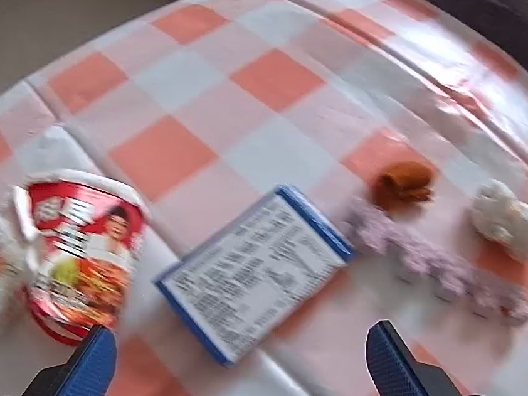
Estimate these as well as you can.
Q: The orange scrap is the target. Which way does the red instant-noodle cup have to move in the image to reach it, right or left?
(A) right (B) left
A: (A)
Q: left or right: which way does the orange scrap go to reach the white crumpled tissue?
(A) right (B) left
A: (A)
Q: If the pink strip is your reference, is the orange scrap up or down in this image?
(A) down (B) up
A: (B)
Q: Toward which side of the frame must the orange scrap be moved to get to the blue-edged carton at x=256, y=273? Select left or right.
(A) left (B) right
A: (A)
